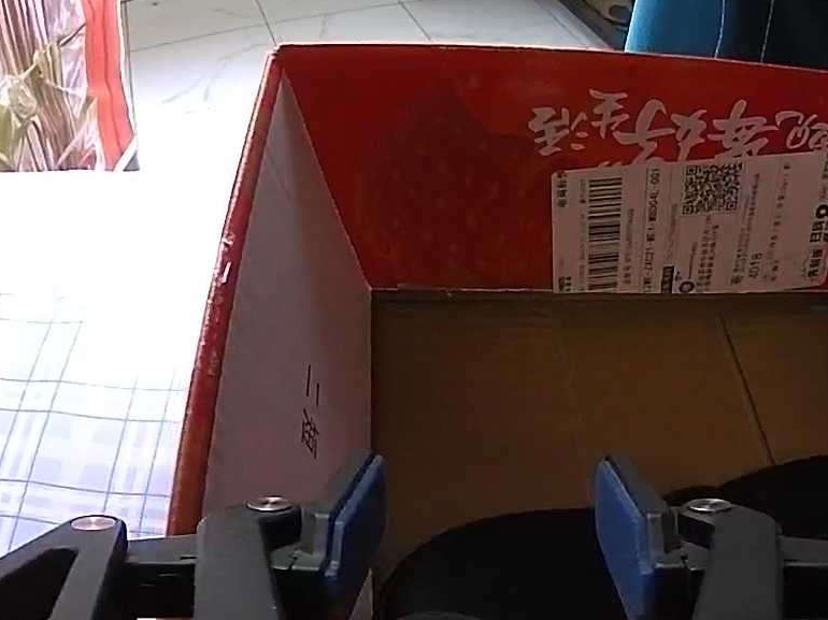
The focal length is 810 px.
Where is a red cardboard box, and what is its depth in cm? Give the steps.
Position in the image: (443, 226)
Opposite edges: (687, 484), (717, 61)
Size in pixels = sqrt((717 - 687)^2 + (484 - 61)^2) = 424 px
Actual size ≈ 16.1 cm
Depth = focal length * actual size / size in pixels = 810 * 16.1 / 424 = 30.8 cm
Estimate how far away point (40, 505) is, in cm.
27.0
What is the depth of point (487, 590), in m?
0.250
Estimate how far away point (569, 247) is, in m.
0.333
